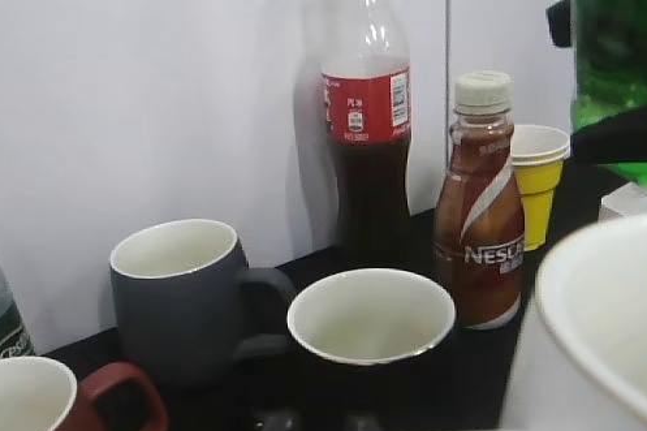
To blur out the bottle seen at x=481, y=222 for privacy, which half of the image should I blur, left or right?
right

Is the pixel column number of the bottle seen at x=481, y=222 higher than that of the image's centre column?
yes

